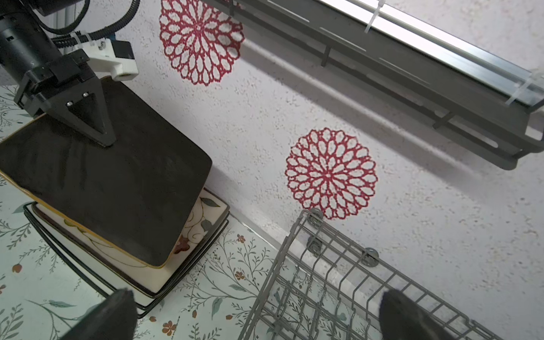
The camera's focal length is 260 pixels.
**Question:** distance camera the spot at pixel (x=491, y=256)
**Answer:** 42.9 cm.

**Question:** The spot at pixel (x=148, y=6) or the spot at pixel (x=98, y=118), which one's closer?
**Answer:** The spot at pixel (x=98, y=118).

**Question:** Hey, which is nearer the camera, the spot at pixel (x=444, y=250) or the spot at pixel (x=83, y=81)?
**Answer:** The spot at pixel (x=83, y=81).

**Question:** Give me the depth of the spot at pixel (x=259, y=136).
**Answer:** 52.5 cm.

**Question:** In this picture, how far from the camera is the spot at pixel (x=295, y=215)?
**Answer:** 55.0 cm.

